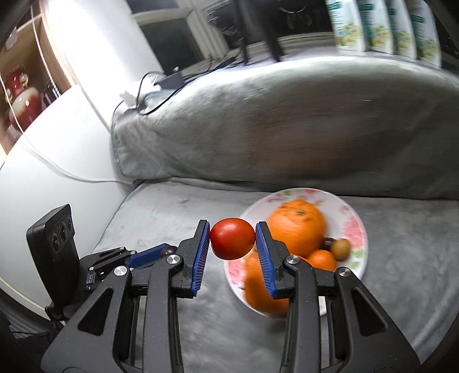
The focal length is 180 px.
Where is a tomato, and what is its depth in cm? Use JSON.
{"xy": [232, 242], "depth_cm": 11.9}
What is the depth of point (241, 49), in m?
0.268
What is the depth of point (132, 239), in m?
0.352
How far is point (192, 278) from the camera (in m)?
0.068
